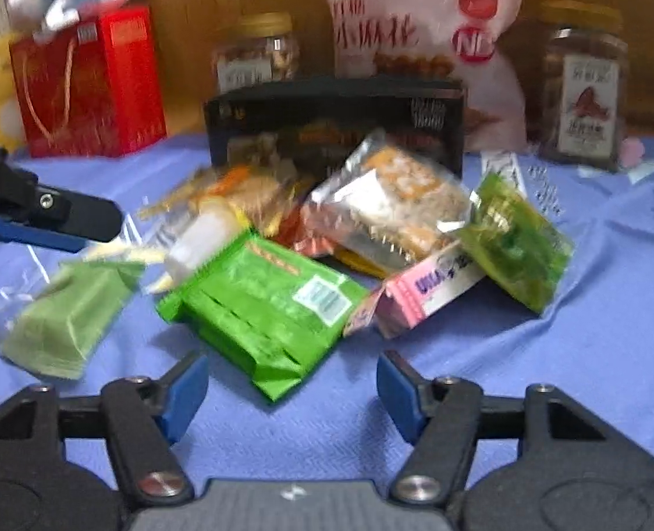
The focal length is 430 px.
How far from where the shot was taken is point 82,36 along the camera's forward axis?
0.408 m

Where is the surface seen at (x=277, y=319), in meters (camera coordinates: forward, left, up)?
(0.185, 0.021, -0.023)

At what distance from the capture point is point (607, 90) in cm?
32.0

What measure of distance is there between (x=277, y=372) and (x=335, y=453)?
4.2 cm

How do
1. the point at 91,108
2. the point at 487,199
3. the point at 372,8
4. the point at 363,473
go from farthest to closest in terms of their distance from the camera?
the point at 91,108
the point at 372,8
the point at 487,199
the point at 363,473

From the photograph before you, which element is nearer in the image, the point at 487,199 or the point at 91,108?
the point at 487,199

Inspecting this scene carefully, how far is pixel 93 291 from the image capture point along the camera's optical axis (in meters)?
0.206

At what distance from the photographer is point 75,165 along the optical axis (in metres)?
0.460

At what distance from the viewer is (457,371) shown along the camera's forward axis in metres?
0.168

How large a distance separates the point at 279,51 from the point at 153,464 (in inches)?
17.75

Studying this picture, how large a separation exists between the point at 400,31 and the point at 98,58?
34.8cm

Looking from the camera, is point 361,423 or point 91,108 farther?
point 91,108

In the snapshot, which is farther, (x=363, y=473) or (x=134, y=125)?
(x=134, y=125)

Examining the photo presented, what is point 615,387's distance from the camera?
0.152 meters

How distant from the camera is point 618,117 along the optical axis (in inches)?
13.03

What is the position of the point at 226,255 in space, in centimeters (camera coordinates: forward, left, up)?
(21.2, 5.0, 0.5)

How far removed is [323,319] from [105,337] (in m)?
0.116

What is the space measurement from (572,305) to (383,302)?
0.337 feet

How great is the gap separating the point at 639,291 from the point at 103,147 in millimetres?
571

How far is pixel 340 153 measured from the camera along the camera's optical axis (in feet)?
1.004

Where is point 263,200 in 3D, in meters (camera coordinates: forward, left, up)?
(0.274, 0.040, 0.042)

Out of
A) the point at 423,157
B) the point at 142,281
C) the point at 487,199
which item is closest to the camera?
the point at 487,199

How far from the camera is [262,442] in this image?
0.152m
